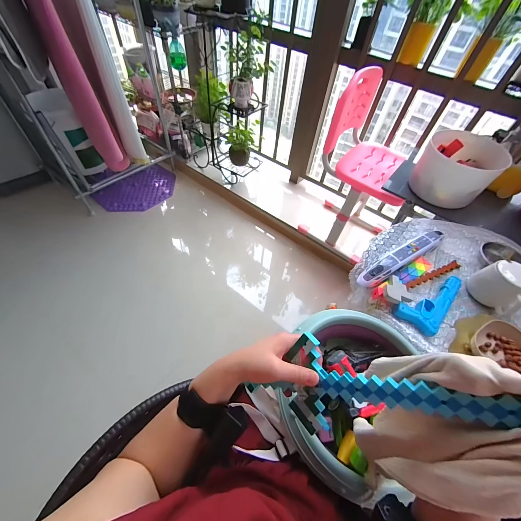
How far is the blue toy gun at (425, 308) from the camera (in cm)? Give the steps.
Edge pixels: (453, 275), (422, 335)
Actual size ≈ 15.9 cm
Apparent size = sqrt((453 - 422)^2 + (335 - 275)^2) = 68 px
Focal length ≈ 250 px
Depth = focal length * actual size / apparent size = 250 * 15.9 / 68 = 58.5 cm
